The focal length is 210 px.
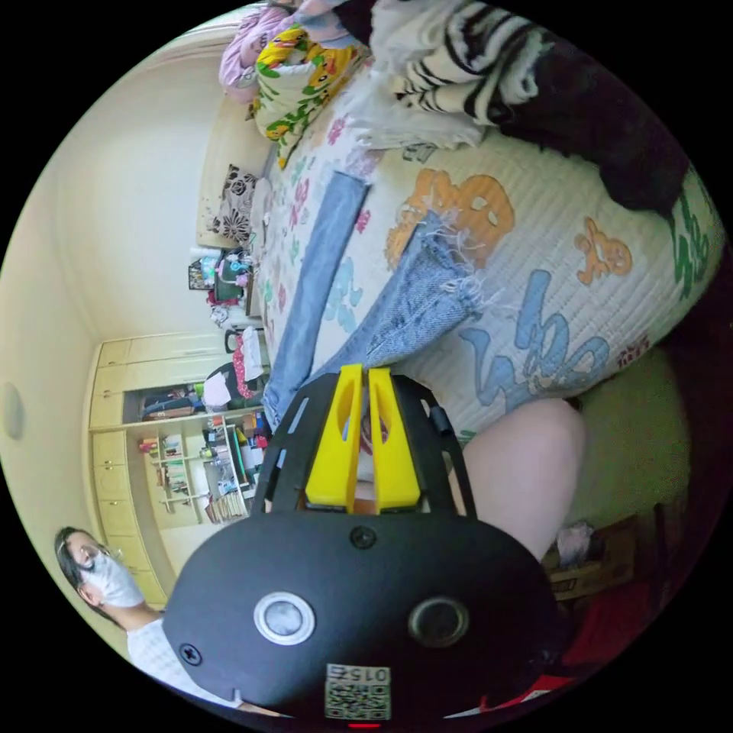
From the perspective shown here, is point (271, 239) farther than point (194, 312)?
No

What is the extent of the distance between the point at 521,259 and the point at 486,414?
0.191m

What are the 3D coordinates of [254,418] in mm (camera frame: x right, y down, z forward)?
(-1701, 669, 2917)

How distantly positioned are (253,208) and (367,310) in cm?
202.7

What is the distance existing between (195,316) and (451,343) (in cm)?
397.8

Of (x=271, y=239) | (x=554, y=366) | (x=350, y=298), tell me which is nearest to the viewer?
(x=554, y=366)

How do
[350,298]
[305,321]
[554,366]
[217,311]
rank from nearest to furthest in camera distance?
[554,366] < [350,298] < [305,321] < [217,311]

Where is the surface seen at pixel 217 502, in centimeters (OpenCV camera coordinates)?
(-215.6, 184.8, 228.3)

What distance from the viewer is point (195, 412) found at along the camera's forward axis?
260.2 cm

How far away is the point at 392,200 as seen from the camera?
31.5 centimetres

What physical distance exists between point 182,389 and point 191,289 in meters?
1.540

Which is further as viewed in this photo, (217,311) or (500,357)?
(217,311)

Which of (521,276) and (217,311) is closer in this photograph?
(521,276)

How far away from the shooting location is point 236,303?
2.552m

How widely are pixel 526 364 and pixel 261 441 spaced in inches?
140.64

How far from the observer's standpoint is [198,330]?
301.7 cm

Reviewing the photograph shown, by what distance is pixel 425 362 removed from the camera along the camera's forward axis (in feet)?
1.013

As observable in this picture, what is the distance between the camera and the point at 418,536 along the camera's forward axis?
0.045m

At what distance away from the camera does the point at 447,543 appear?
1.69 inches

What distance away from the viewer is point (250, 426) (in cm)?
287.1

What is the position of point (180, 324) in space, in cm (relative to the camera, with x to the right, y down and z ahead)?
(-313.6, -80.7, 272.5)

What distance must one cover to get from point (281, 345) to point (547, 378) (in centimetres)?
91.7

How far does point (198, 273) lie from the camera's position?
215.5cm
